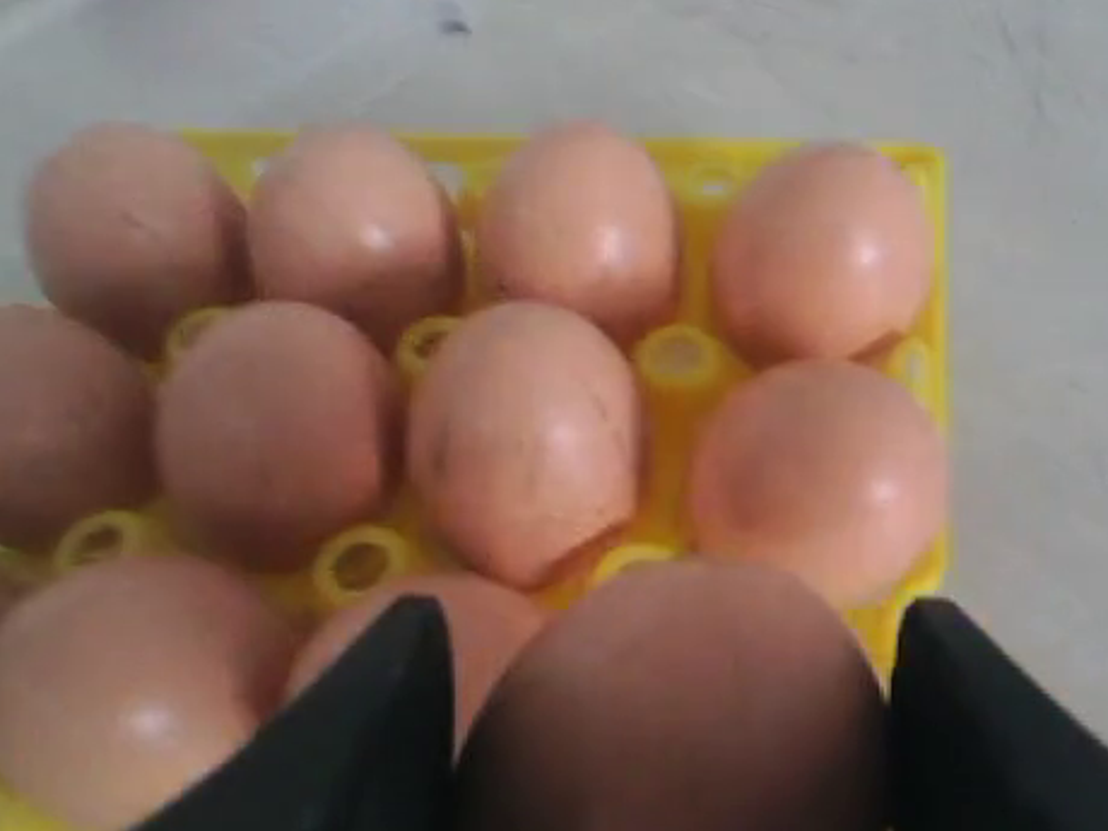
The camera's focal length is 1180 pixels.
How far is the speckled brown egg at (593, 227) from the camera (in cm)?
22.8
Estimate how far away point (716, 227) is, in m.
0.238
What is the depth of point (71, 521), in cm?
21.3
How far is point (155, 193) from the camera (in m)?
0.237
